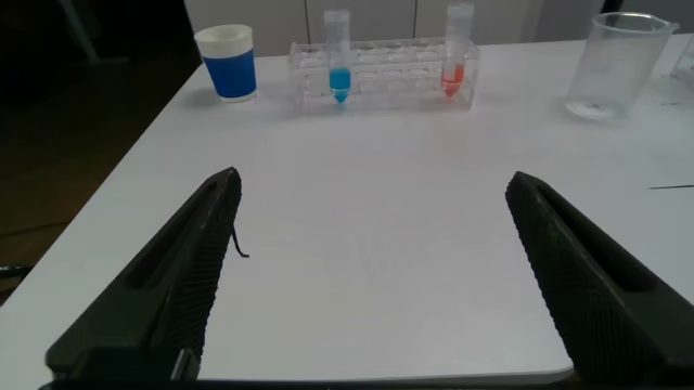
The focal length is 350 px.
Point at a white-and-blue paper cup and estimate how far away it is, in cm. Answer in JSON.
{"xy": [225, 41], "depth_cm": 45.1}
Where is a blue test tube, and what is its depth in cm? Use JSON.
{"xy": [336, 16], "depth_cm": 41.4}
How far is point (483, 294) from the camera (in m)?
0.254
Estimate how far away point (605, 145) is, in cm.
38.9
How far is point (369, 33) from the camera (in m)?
1.312
